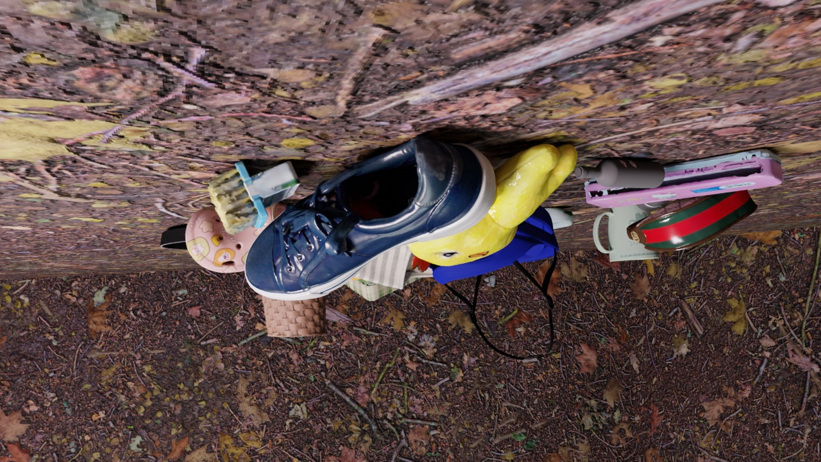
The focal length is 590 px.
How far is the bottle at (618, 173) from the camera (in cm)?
63.6
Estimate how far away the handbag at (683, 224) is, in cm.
79.1
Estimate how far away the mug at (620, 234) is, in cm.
105.1
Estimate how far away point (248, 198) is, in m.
0.558
